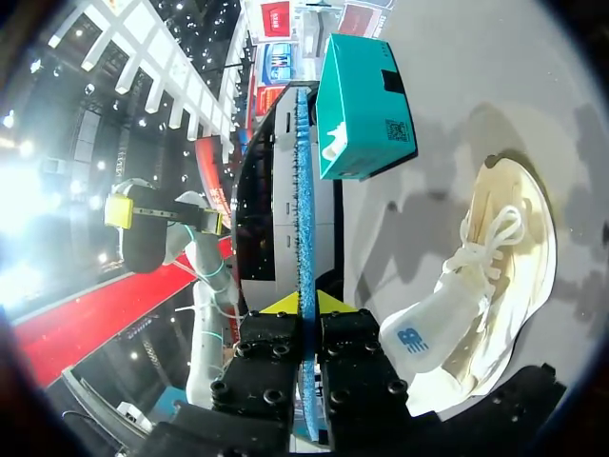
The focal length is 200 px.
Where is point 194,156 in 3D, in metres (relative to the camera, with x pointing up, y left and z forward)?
(2.060, 3.757, 5.668)

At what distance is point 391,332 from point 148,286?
632.7 centimetres

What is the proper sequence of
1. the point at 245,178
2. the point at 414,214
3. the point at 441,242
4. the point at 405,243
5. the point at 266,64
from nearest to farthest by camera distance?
the point at 441,242
the point at 414,214
the point at 405,243
the point at 245,178
the point at 266,64

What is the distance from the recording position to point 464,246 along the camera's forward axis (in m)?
0.137

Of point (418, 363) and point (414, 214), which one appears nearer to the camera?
point (418, 363)

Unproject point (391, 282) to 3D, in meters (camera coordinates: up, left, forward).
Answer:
(-0.156, -0.205, 0.454)

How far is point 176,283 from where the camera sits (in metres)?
4.690

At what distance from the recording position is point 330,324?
0.076 meters

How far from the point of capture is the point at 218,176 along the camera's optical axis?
5.590 metres

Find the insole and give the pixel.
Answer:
[300, 189]

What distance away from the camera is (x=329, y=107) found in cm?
64.4

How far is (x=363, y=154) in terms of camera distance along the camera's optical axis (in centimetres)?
37.0

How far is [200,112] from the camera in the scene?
224.40 inches

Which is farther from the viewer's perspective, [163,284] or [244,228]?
[163,284]

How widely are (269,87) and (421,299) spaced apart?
284.24 inches

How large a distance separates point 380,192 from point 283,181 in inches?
86.16

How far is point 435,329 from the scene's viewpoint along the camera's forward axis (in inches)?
4.39

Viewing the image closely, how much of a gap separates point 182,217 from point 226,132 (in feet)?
22.790

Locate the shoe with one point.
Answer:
(485, 276)
